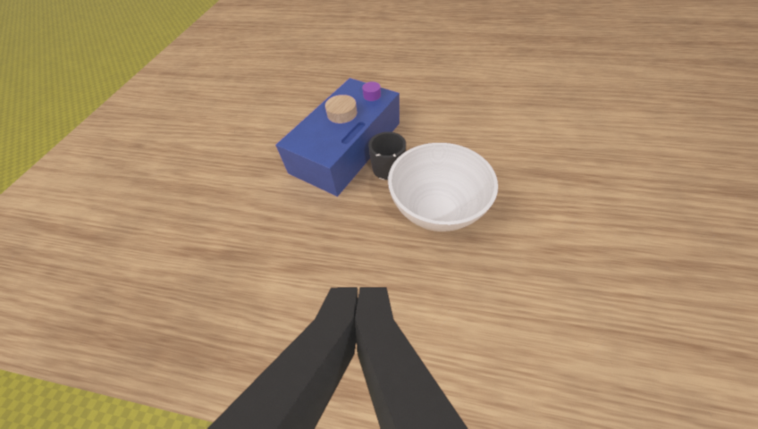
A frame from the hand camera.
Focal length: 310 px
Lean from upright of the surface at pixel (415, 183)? ~35°
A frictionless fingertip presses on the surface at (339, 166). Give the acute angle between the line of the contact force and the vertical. ~89°
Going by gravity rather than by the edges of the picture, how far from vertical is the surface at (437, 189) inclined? ~40°
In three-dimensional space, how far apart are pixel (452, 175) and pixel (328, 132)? ~7.5 inches
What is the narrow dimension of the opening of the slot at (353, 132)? ~0.5 inches
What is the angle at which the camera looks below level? ~55°
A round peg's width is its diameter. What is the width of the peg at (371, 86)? ~1.1 inches
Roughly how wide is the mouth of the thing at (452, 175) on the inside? ~4.9 inches
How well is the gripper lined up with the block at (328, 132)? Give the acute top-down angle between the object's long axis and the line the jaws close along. ~59°
